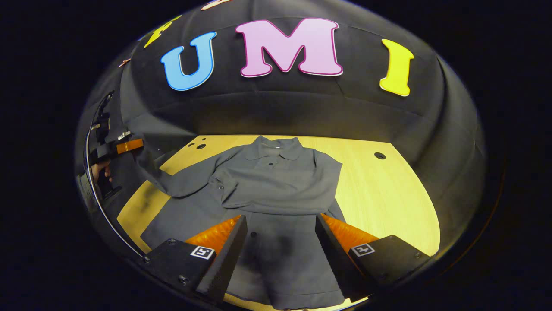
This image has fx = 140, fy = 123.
(1) what depth is the grey garment near (276, 190) at
Solution: About 356 millimeters.
(2) In this picture, how far from the camera is pixel (324, 112)?
Solution: About 507 millimeters.
(3) What's the distance from my viewpoint to the wooden table near (388, 194)?
Solution: About 294 millimeters.
